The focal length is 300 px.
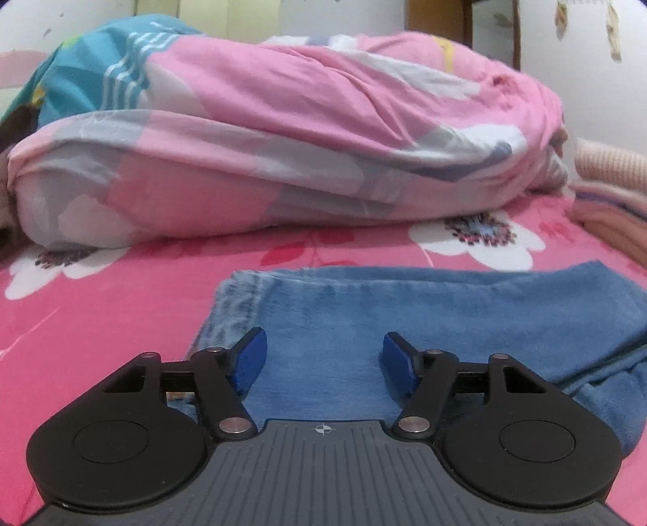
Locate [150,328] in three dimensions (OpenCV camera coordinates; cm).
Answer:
(-13.9, 5.1, 21.2)

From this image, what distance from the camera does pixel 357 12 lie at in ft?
6.156

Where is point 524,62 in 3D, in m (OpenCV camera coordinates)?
(1.463, -1.478, 1.465)

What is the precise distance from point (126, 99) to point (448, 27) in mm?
2846

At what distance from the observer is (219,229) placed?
0.348 m

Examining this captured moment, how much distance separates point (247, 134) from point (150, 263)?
18.0 centimetres

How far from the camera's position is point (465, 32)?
2.026 m

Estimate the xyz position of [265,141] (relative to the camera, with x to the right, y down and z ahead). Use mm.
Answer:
(-61, -128, 292)

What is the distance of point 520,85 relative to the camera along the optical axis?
0.531 meters

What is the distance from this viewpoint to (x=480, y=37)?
207.2 cm

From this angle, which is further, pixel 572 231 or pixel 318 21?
pixel 318 21

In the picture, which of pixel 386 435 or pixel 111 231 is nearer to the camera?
pixel 386 435

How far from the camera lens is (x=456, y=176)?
371 mm

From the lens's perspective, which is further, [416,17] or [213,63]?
[416,17]

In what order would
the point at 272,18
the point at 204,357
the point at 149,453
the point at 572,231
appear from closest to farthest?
the point at 149,453, the point at 204,357, the point at 572,231, the point at 272,18

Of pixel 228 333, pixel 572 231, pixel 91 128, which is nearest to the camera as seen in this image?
pixel 228 333

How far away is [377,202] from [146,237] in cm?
29.3

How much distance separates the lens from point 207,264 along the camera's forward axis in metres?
0.310

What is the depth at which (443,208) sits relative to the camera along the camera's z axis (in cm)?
40.7

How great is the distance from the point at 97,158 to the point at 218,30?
1979 mm

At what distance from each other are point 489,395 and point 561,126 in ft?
3.425

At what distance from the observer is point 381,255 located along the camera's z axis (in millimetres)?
342

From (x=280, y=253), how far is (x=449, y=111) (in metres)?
0.363
